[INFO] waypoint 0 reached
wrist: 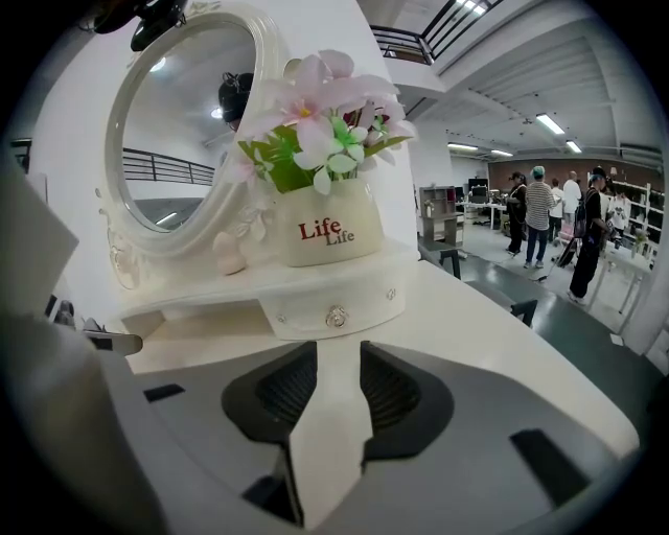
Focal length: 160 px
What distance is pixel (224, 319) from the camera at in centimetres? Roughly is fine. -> Estimated at 25 cm.
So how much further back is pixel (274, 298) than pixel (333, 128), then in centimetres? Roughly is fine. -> Pixel (274, 298) is 9 cm farther back.
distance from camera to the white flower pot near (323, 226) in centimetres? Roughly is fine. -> Close to 14 cm.
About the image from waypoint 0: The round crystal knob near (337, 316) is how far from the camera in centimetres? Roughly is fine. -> The depth is 16 cm.
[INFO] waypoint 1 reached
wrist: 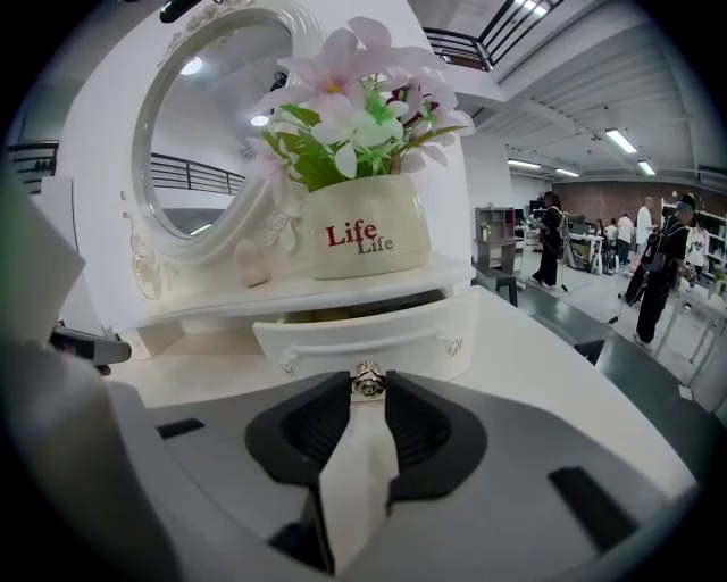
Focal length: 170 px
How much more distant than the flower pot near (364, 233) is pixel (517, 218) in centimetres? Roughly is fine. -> Roughly 269 cm.
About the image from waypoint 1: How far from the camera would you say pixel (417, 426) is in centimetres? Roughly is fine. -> Its depth is about 7 cm.
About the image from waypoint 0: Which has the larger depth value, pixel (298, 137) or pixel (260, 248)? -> Farther: pixel (260, 248)
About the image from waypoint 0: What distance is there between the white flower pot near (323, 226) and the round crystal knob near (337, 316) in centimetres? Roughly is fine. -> Best guess: 9 cm.
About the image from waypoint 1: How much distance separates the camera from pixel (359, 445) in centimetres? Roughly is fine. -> Roughly 10 cm.
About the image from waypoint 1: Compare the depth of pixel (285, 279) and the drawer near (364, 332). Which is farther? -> It would be pixel (285, 279).
